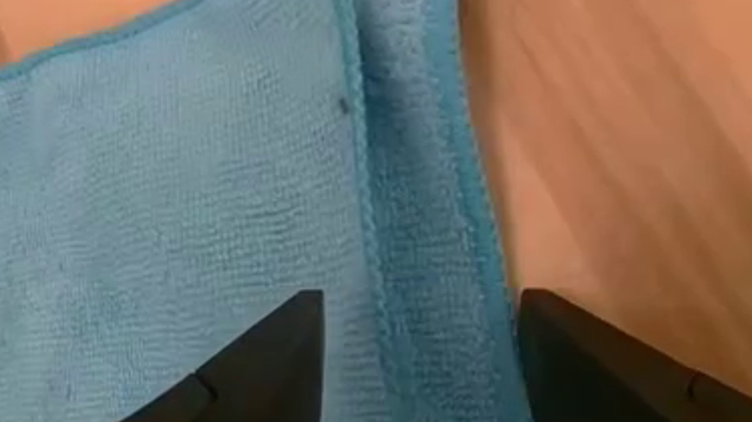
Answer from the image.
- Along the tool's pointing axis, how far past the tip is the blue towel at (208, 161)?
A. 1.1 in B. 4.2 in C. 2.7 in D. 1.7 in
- D. 1.7 in
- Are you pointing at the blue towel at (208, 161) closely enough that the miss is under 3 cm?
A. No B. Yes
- A. No
